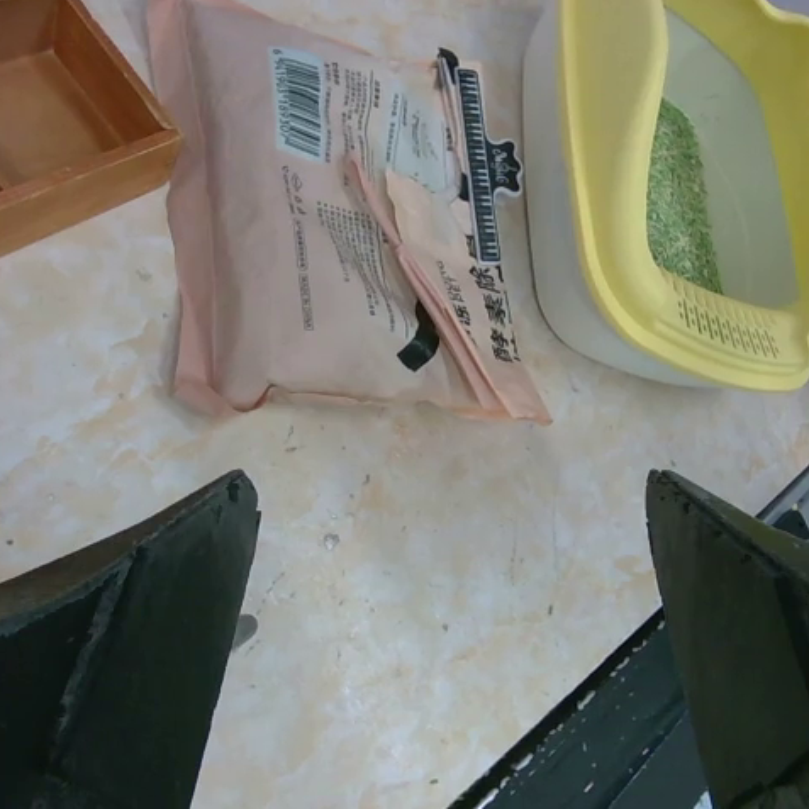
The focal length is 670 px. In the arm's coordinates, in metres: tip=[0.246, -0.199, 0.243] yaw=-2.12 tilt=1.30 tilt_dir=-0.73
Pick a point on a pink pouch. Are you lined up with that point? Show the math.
Pink pouch: at (331, 282)
Spot straight below the gripper: (215, 582)
Error right in the picture ≈ 0.030 m
Error up in the picture ≈ 0.154 m
Picture right, in the arm's axes = (cos(yaw), sin(yaw)) = (cos(-2.12), sin(-2.12)) = (-0.522, -0.853)
Picture up, in the arm's axes = (-sin(yaw), cos(yaw)) = (0.853, -0.522)
Move = error right · picture right + error up · picture up = 0.030 · (-0.522, -0.853) + 0.154 · (0.853, -0.522) = (0.116, -0.106) m
Target = tip + move = (0.246, -0.199) + (0.116, -0.106) = (0.362, -0.305) m
Length of the move = √(0.116² + (-0.106)²) = 0.157 m
Lined up (within 0.02 m)? 0.157 ≥ 0.02, so no
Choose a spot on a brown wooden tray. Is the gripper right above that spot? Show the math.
Brown wooden tray: at (29, 129)
Spot straight below the gripper: (215, 582)
Error right in the picture ≈ -0.125 m
Error up in the picture ≈ 0.214 m
Picture right, in the arm's axes = (cos(yaw), sin(yaw)) = (cos(-2.12), sin(-2.12)) = (-0.522, -0.853)
Picture up, in the arm's axes = (-sin(yaw), cos(yaw)) = (0.853, -0.522)
Move = error right · picture right + error up · picture up = -0.125 · (-0.522, -0.853) + 0.214 · (0.853, -0.522) = (0.248, -0.005) m
Target = tip + move = (0.246, -0.199) + (0.248, -0.005) = (0.494, -0.204) m
Length of the move = √(0.248² + (-0.005)²) = 0.248 m
Lined up (within 0.02 m)? 0.248 ≥ 0.02, so no
